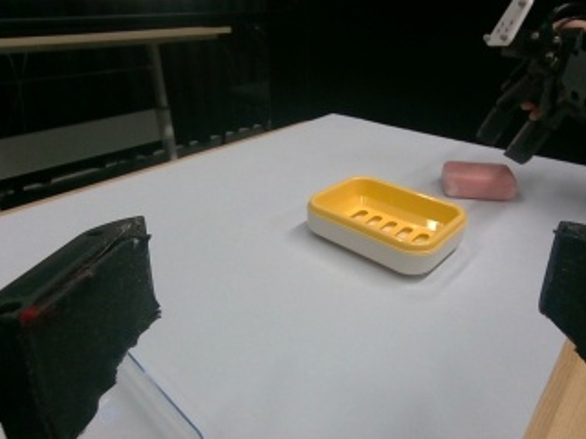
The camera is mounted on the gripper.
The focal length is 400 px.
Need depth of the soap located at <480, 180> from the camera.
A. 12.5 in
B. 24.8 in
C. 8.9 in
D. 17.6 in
D. 17.6 in
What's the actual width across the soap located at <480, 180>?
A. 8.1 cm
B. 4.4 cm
B. 4.4 cm
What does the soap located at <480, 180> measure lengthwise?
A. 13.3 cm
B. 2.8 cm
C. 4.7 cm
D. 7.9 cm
D. 7.9 cm
